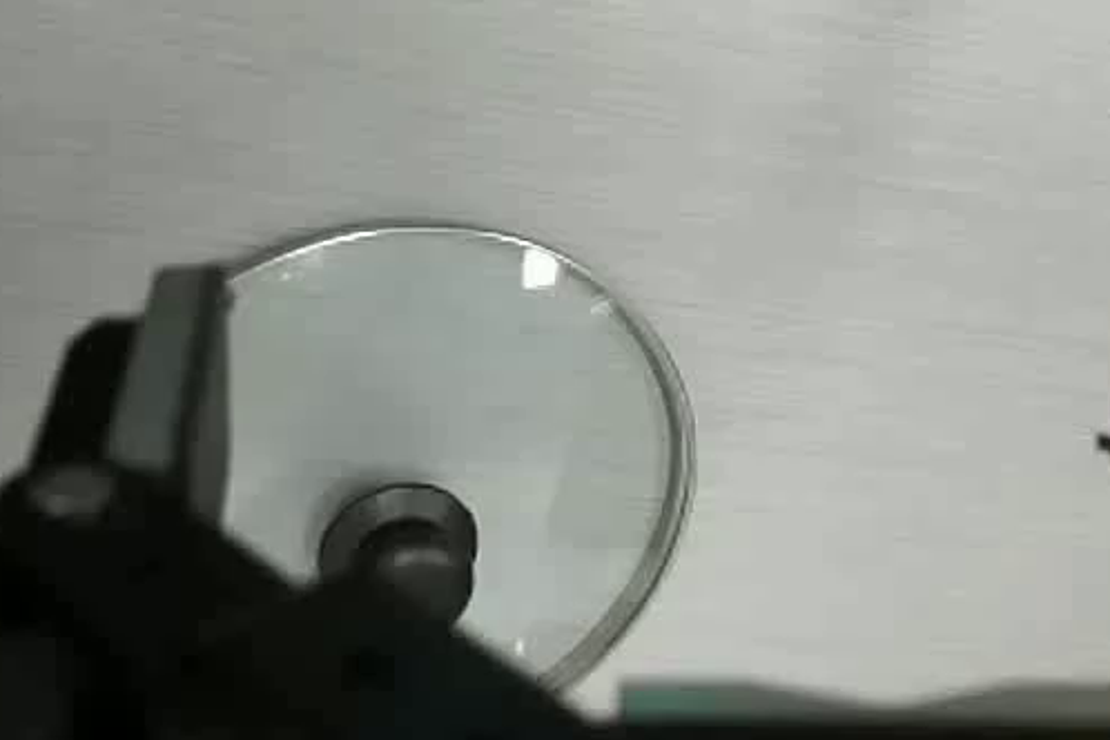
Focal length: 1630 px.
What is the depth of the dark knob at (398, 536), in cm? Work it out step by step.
Real size ≈ 5.5 cm
Edge pixels: (339, 514), (474, 566)
Size in pixels = √((474 - 339)² + (566 - 514)²) = 145 px
Distance = focal length × real size / size in pixels = 1630 × 5.5 / 145 = 61.8 cm
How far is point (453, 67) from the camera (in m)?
0.566
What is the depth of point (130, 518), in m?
0.113
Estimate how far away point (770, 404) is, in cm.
65.2
